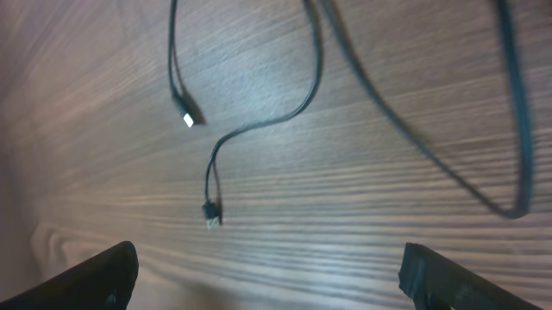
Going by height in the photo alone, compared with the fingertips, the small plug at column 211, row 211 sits higher.
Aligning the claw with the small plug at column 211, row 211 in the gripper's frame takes 6.7cm left and 10.9cm down.
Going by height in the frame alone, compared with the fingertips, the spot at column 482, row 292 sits lower.
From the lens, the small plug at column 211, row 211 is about 30.0cm away.
